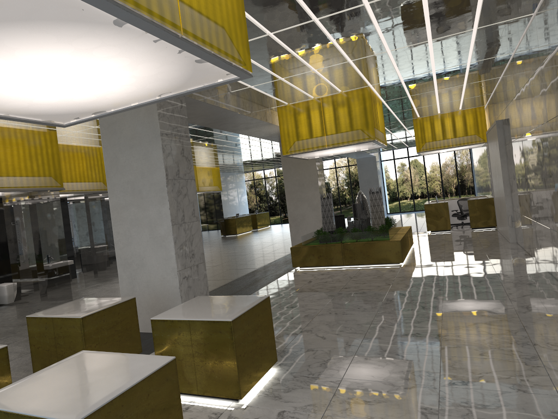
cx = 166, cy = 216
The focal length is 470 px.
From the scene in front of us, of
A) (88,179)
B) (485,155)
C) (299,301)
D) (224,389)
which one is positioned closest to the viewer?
(224,389)

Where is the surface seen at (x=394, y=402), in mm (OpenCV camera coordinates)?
(2790, 2282, 5702)

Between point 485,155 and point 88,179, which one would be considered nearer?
point 88,179

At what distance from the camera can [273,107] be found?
54.4 ft

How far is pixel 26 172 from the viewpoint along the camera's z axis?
582 inches

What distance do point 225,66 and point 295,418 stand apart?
4186 mm

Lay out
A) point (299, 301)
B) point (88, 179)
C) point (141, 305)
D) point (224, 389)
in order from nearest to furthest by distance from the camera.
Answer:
point (224, 389) < point (141, 305) < point (299, 301) < point (88, 179)

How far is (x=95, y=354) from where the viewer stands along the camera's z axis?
527cm

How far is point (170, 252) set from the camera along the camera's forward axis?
1010cm

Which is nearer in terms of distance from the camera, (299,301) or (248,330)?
(248,330)

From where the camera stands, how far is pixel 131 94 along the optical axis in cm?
574

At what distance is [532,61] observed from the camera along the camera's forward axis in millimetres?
10745

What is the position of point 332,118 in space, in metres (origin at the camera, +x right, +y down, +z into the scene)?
(5.61, -3.31, 15.67)

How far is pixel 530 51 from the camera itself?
424 inches

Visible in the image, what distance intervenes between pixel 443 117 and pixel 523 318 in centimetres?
1800

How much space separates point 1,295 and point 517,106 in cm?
1744

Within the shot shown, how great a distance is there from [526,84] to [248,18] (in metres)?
8.33

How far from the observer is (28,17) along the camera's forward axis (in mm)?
3318

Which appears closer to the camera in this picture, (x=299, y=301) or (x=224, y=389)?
(x=224, y=389)

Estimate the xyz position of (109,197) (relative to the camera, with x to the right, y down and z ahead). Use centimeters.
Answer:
(-131, -44, 1085)

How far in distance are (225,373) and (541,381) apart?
3.91 meters

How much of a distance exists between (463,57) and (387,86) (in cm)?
269

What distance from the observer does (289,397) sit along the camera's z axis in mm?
6204
